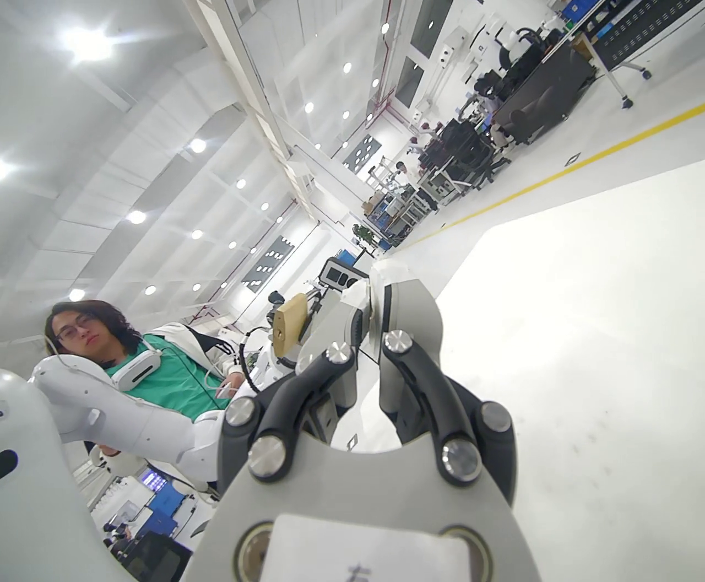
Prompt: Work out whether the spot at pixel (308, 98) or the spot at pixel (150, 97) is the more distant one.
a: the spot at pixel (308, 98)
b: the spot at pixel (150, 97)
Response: a

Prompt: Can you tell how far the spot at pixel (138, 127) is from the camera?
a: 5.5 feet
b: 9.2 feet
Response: b

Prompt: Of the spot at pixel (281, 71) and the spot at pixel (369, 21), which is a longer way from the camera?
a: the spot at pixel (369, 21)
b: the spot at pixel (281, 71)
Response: a

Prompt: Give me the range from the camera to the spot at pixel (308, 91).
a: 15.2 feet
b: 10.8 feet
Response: a

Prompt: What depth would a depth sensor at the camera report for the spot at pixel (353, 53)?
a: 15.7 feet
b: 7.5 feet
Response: a

